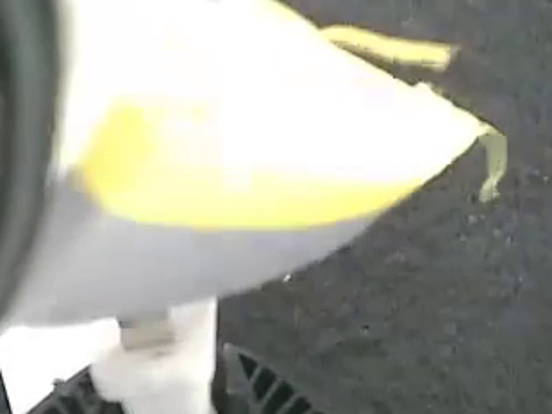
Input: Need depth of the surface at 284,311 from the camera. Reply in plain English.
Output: Roughly 17.3cm from the viewpoint.
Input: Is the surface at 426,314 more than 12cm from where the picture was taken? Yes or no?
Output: yes
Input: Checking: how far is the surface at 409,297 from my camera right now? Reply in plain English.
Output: Its depth is about 18.0cm.
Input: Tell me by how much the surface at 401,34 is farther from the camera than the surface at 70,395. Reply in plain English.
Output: Roughly 9.3cm.
